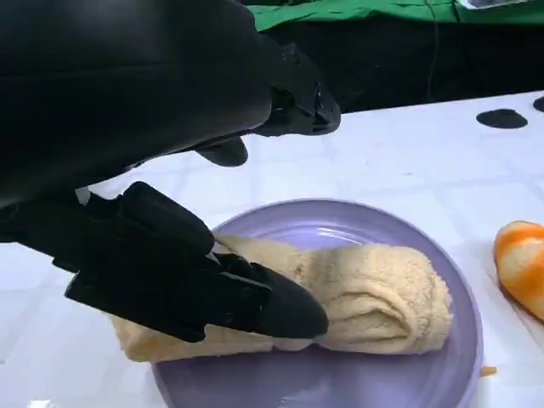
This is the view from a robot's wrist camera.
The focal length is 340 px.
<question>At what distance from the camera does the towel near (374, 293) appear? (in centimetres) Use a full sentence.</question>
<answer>The depth of the towel near (374, 293) is 15.9 cm.</answer>
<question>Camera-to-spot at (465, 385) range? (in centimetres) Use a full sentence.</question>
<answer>The depth at the spot at (465, 385) is 15.6 cm.</answer>
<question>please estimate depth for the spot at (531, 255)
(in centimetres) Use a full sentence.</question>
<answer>The spot at (531, 255) has a depth from the camera of 20.8 cm.</answer>
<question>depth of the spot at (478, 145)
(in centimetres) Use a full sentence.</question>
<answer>The spot at (478, 145) is at a depth of 37.7 cm.</answer>
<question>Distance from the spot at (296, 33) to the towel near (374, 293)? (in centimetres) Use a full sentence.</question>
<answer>Between the towel near (374, 293) and the spot at (296, 33), the distance is 64.4 cm.</answer>
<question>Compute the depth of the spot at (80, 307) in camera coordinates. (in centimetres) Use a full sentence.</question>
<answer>The depth of the spot at (80, 307) is 25.6 cm.</answer>
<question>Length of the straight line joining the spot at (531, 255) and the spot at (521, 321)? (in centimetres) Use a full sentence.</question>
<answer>The distance from the spot at (531, 255) to the spot at (521, 321) is 4.2 cm.</answer>
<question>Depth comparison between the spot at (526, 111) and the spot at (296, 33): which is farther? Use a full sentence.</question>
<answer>Ranking the spot at (526, 111) and the spot at (296, 33) by depth, the farther comes out as the spot at (296, 33).</answer>
